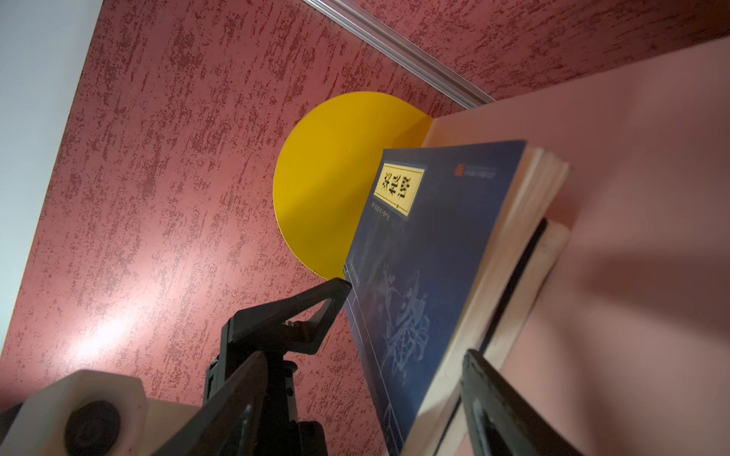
The surface at (457, 292) sits 103 mm from the camera.
The surface at (202, 304) sits 579 mm from the camera.
The surface at (299, 62) sits 529 mm from the camera.
The surface at (272, 143) sits 547 mm from the camera.
